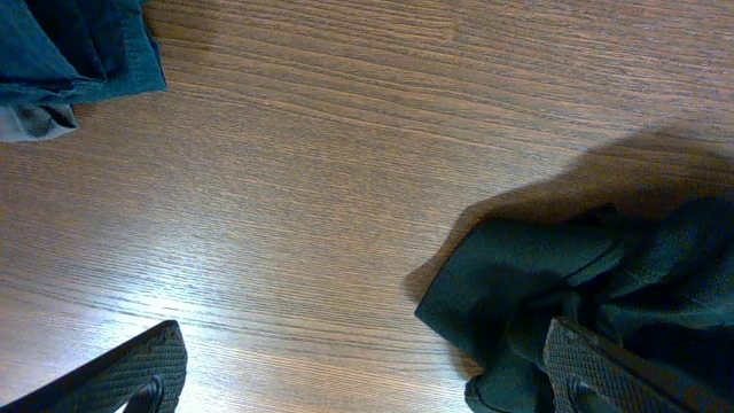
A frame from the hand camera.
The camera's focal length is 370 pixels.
Input: sideways move needed to align with the cloth @ (615,271)? Roughly is fine.
Output: Right: 13 cm
Input: What distance along the pointing axis separates the jaws from the cloth @ (615,271)? Roughly is fine.
Output: Roughly 9 cm
